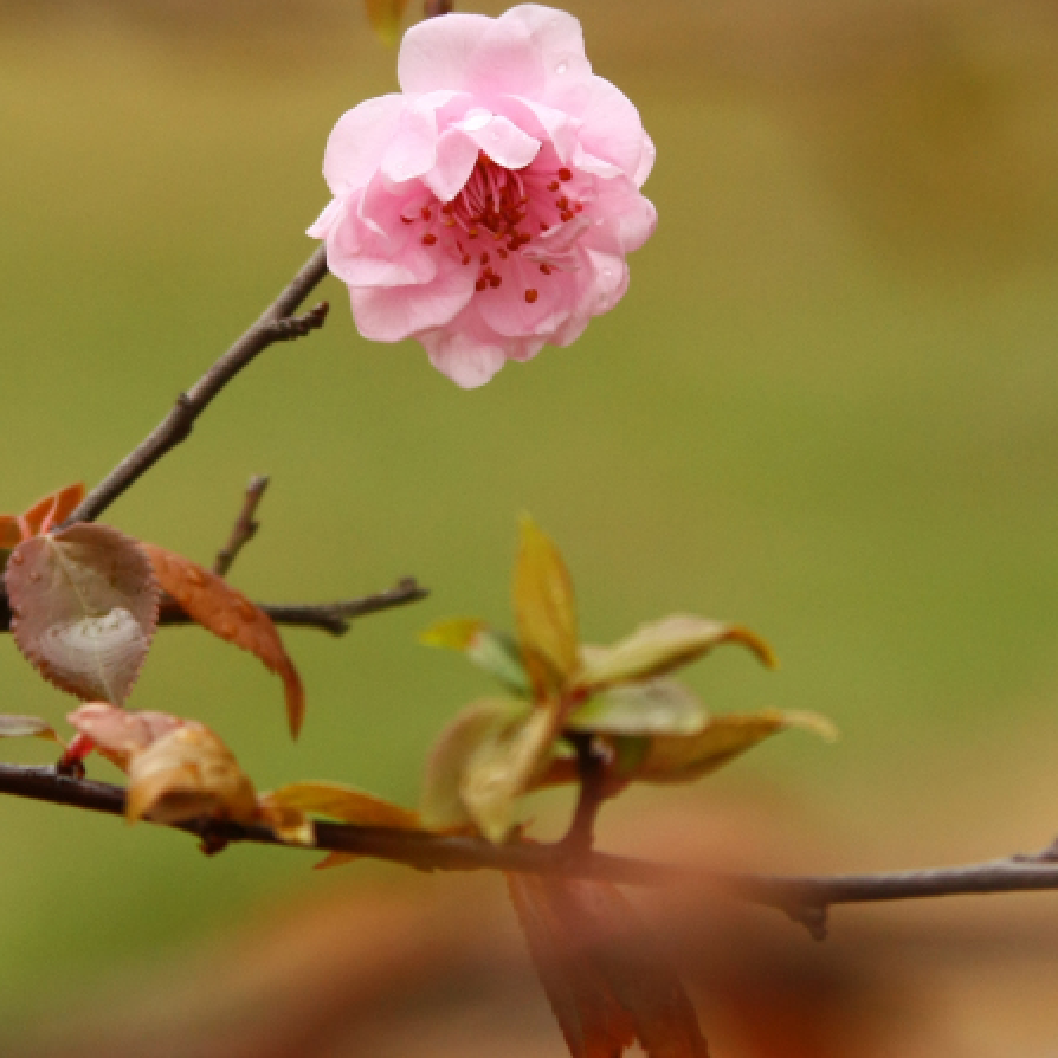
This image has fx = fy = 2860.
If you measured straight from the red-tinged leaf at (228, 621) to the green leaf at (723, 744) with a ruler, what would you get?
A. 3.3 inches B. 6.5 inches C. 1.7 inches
C.
